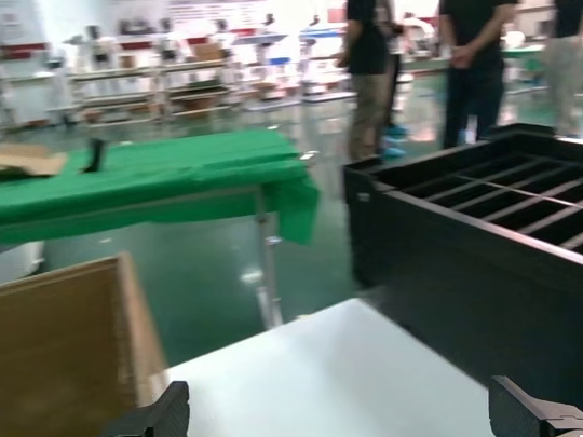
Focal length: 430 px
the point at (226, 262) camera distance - 219 cm
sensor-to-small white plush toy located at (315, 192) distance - Not in this picture
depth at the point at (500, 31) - 212 cm
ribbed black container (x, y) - (502, 245)
